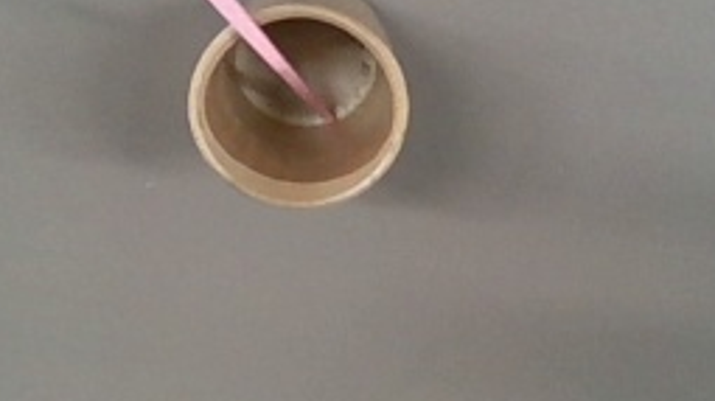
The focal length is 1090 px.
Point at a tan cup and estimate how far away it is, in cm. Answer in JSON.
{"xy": [264, 141], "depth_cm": 48.5}
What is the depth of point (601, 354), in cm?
56.9
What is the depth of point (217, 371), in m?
0.573
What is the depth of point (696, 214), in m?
0.552
